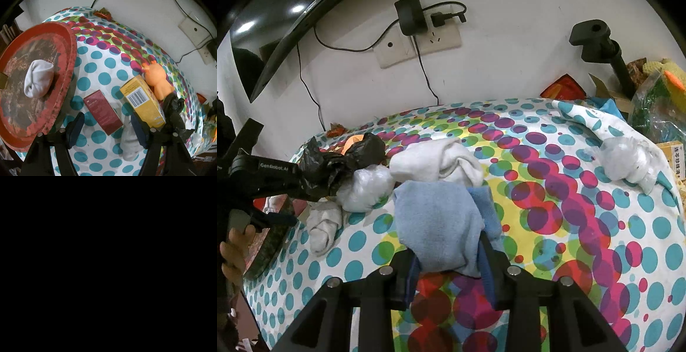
(1) Guess how far the white sock ball seen at (38,78) is from the lens. [meters]
Solution: The depth is 0.087 m.
(2) Checking: how far is the yellow box seen at (143,102) from my camera right now, in meters?
Solution: That's 0.102 m.
(3) What's the range from the camera to the spot at pixel (152,62), in meters?
Solution: It's 0.150 m away.
(4) Out of the orange toy seen at (158,79) and the dark red box seen at (102,111), which one is the farther away?
Solution: The orange toy sits farther back.
(5) Calculate the distance from the yellow box seen at (143,102) to the orange toy seen at (158,79). [meters]
Solution: Looks like 0.067 m.
(6) Work out which of the spot at pixel (171,93) and the spot at pixel (103,34) is closer to the camera.
Solution: Looks like the spot at pixel (171,93).
(7) Quick one: depth of the white rolled sock seen at (128,146), in meters?
Solution: 0.104 m or so.
